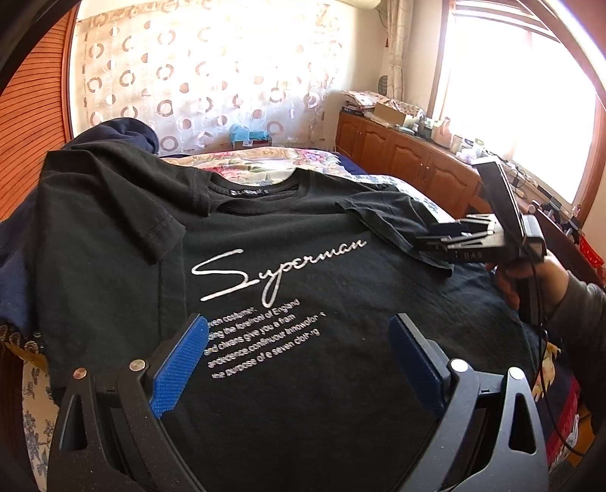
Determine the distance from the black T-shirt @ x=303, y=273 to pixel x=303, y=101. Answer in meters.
Best guess: 1.973 m.
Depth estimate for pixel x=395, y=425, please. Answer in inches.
That's 4.8 in.
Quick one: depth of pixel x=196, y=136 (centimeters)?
It's about 157.7 cm away.
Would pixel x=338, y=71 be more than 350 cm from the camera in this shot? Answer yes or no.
no
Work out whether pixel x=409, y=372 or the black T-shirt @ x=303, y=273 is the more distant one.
The more distant is the black T-shirt @ x=303, y=273.
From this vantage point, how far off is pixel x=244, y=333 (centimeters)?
The depth is 17.0 cm.
